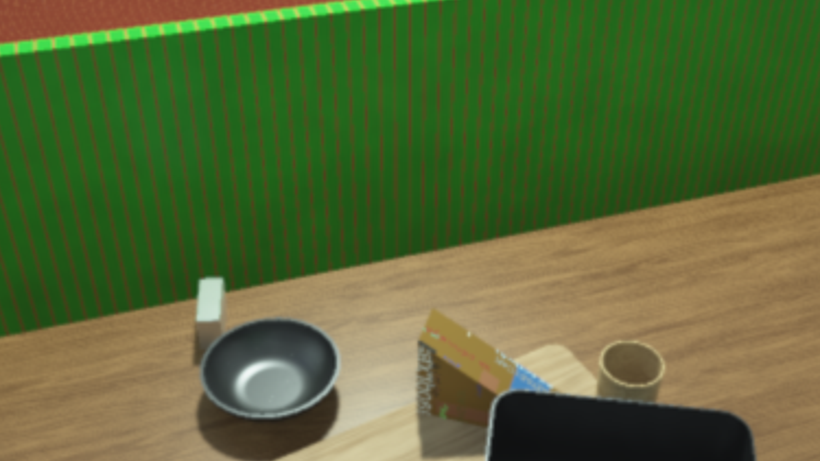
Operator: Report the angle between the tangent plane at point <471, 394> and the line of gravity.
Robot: 1 deg.
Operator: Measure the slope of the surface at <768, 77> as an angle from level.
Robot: 90 deg.
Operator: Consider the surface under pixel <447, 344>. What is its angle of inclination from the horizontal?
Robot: 30 deg.
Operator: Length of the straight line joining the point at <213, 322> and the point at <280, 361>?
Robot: 3 inches.
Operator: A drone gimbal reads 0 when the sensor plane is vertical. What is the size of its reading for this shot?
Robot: 38 deg.
